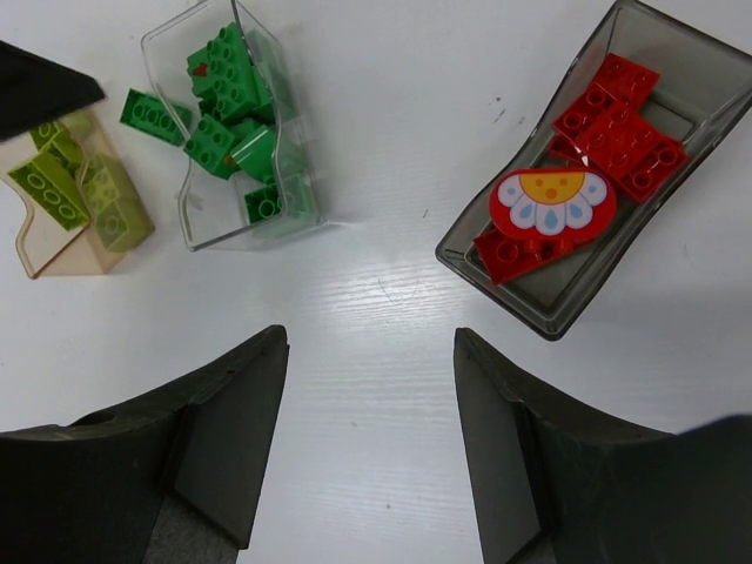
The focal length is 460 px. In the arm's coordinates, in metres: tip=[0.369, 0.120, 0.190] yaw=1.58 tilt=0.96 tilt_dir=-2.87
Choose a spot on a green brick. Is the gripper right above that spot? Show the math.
Green brick: pixel (42, 176)
Where the gripper would land: (468, 316)
Gap right in the image ≈ -0.340 m
Gap up in the image ≈ 0.110 m
Image right, in the arm's axes = (cos(yaw), sin(yaw)) = (cos(1.58), sin(1.58)) = (-0.009, 1.000)
Image up, in the arm's axes = (-sin(yaw), cos(yaw)) = (-1.000, -0.009)
Move = gap right · image right + gap up · image up = -0.340 · (-0.009, 1.000) + 0.110 · (-1.000, -0.009) = (-0.107, -0.341) m
New position = tip + move = (0.369, 0.120) + (-0.107, -0.341) = (0.262, -0.221) m
Distance to move = √((-0.107)² + (-0.341)²) = 0.357 m
Lined up (within 0.02 m)? 0.357 ≥ 0.02, so no
